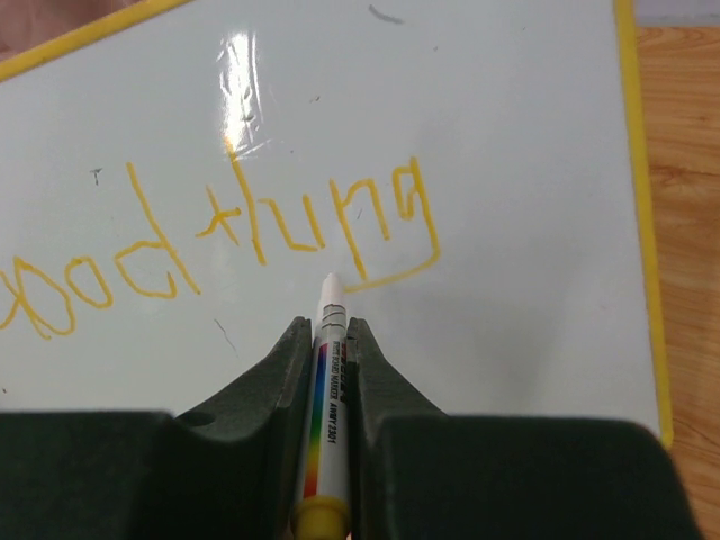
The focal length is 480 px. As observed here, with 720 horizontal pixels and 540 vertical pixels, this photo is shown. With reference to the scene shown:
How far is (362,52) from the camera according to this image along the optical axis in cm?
17.7

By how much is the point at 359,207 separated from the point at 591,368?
0.132 m

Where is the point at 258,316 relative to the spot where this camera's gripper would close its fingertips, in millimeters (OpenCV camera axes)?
(-39, 3, 75)

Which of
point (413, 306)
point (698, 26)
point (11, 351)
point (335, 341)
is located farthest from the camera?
point (698, 26)

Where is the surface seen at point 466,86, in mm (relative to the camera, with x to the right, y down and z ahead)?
(40, -69, 180)

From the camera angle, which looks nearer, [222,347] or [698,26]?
[222,347]

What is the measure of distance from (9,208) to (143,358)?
0.294 ft

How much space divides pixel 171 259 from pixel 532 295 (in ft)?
0.527

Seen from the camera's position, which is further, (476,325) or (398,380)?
(476,325)

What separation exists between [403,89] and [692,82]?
31.1 cm

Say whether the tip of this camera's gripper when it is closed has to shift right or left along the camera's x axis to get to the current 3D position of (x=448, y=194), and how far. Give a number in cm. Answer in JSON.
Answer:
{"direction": "right", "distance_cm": 4.4}

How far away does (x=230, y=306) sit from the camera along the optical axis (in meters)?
0.223

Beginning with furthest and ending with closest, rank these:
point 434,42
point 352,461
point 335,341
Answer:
point 434,42 > point 335,341 > point 352,461

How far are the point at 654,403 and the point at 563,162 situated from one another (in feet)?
0.427

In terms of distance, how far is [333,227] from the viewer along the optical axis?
20.5 cm

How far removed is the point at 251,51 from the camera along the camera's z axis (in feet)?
0.587

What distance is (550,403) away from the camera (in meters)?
0.236

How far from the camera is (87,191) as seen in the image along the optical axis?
20.4cm

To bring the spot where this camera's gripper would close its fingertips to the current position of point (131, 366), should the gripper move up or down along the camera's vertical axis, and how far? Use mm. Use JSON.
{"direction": "down", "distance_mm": 30}

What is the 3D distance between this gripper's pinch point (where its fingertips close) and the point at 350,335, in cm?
1.8

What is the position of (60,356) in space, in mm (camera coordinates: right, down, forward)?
(-151, 43, 240)

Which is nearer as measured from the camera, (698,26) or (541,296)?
(541,296)

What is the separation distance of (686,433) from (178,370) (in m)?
0.279

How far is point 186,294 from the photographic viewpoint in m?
0.221

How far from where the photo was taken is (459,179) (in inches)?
7.63

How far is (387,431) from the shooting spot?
0.126ft

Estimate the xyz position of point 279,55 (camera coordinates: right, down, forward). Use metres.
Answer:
(-0.030, -0.080, 0.179)
